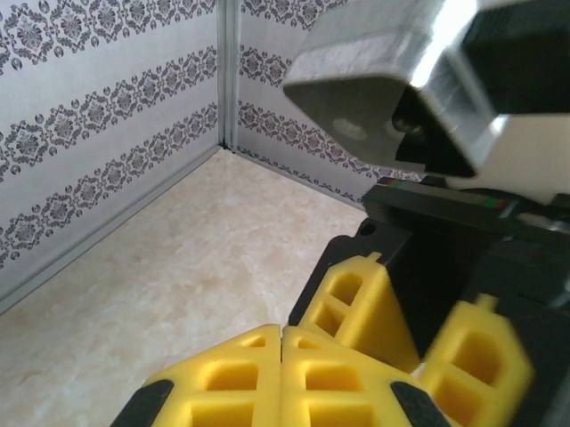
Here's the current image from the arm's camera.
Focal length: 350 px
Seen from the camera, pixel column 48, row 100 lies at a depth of 0.507 m.
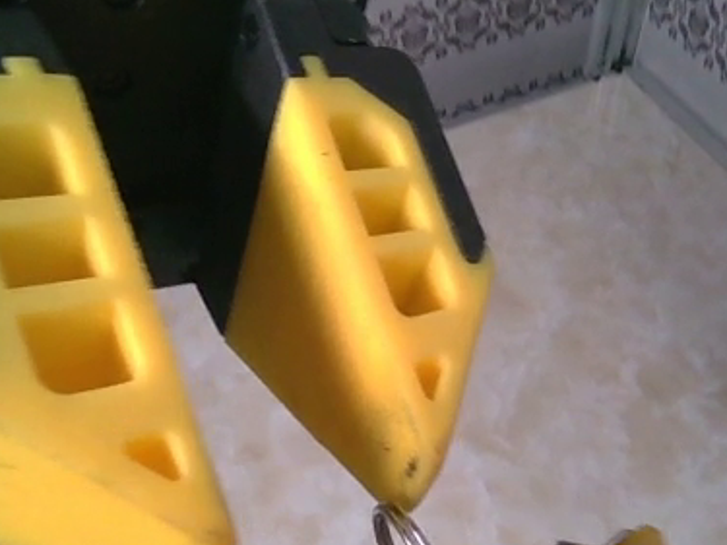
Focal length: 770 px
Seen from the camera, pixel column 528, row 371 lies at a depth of 0.602 m.
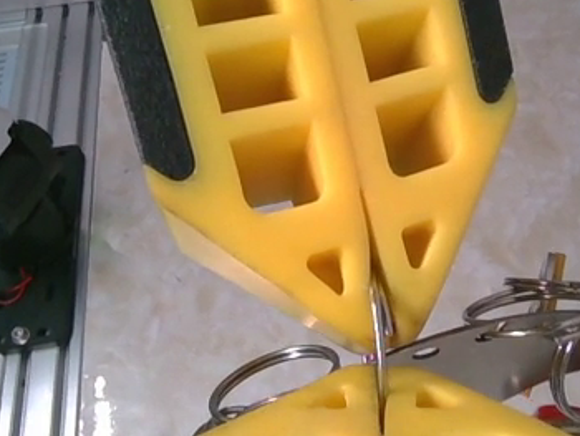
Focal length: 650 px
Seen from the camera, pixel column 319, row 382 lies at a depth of 0.087 m.
